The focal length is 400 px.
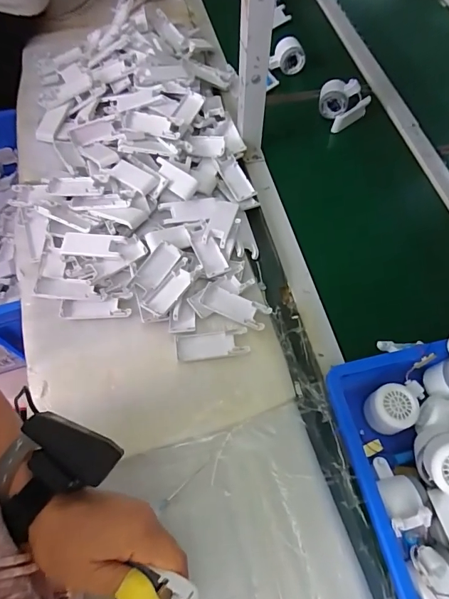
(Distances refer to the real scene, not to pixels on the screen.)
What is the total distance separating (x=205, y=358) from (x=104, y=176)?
0.35 meters

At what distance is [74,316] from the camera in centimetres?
60.8

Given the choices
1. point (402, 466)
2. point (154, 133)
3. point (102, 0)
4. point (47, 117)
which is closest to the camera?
point (402, 466)

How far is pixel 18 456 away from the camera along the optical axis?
314 mm

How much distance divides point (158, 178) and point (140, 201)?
0.160ft

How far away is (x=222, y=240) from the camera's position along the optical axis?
633mm

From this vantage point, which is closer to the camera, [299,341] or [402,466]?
[402,466]

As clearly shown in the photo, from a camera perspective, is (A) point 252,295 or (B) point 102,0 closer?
(A) point 252,295

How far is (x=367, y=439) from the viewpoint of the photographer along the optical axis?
1.718 ft

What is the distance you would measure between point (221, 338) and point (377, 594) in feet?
1.18

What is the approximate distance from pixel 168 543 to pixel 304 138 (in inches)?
31.43

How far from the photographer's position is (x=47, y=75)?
0.87 metres

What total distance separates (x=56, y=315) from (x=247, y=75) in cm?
48.3

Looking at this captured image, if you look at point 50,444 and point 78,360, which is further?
point 78,360

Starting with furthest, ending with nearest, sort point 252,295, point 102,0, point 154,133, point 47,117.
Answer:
1. point 102,0
2. point 47,117
3. point 154,133
4. point 252,295

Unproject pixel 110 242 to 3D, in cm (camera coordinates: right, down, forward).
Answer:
(-17.6, -8.7, 63.2)

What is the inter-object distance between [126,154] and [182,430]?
18.21 inches

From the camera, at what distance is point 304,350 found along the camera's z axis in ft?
1.96

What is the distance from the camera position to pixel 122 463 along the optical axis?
0.51 metres

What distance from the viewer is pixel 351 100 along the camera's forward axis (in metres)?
0.82

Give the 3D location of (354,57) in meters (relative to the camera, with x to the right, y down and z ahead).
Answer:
(0.313, -0.585, 0.980)

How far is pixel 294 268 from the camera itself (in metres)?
0.67

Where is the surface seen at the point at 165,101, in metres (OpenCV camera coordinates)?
(-0.109, -0.367, 0.762)
